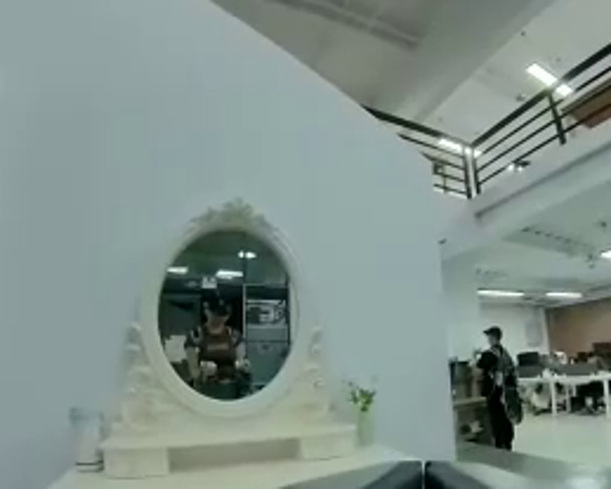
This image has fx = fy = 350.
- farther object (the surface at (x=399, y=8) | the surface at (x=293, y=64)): surface at (x=399, y=8)
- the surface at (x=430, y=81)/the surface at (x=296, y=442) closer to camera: surface at (x=296, y=442)
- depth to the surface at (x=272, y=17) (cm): 530
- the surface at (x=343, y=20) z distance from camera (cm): 521
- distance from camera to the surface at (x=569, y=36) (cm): 399
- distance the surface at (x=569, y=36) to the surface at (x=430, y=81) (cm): 232
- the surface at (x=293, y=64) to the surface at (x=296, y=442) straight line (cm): 156
